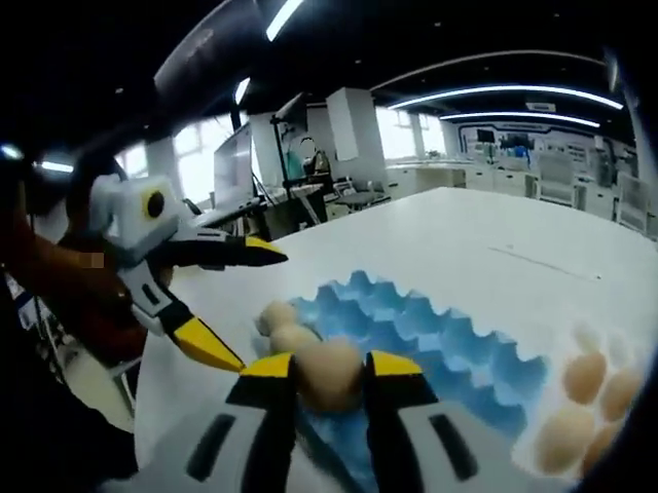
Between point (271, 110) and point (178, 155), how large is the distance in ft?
7.695

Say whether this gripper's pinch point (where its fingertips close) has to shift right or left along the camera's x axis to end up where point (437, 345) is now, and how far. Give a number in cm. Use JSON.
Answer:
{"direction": "right", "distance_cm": 6.4}

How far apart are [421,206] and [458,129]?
6857mm

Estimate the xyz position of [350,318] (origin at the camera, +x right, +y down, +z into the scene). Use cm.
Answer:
(1.8, 6.3, 20.4)

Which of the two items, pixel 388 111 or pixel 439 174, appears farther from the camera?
pixel 388 111

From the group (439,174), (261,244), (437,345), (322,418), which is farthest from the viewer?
(439,174)

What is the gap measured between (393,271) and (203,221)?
517 millimetres

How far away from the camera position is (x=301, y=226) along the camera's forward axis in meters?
2.320

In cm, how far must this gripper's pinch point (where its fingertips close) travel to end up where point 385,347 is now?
5.2

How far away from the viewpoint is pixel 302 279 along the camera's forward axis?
1.140 ft

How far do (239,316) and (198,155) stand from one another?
14.925ft

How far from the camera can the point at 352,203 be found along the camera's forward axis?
7.787 ft

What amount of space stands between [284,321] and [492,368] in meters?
0.181

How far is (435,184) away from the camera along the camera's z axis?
112.67 inches

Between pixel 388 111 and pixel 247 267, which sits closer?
pixel 247 267

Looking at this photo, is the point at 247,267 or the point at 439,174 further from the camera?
the point at 439,174

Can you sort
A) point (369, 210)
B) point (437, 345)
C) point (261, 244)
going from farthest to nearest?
point (369, 210) → point (261, 244) → point (437, 345)

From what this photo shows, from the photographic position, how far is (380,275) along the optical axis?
12.51 inches

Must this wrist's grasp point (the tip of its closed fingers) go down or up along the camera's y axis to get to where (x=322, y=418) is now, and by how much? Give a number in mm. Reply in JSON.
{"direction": "down", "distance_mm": 43}

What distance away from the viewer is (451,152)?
5331 millimetres

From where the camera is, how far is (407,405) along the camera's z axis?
2.23 inches

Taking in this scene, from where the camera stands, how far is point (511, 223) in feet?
1.324

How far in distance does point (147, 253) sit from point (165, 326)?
0.260 ft

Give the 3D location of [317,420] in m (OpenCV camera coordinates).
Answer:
(-0.009, 0.099, 0.101)

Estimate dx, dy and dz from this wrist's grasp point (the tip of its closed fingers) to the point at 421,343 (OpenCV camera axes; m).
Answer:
(0.054, 0.010, 0.010)

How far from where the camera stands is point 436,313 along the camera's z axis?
18.0 cm

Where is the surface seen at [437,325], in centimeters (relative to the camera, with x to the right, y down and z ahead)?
(9.5, 6.4, 17.1)
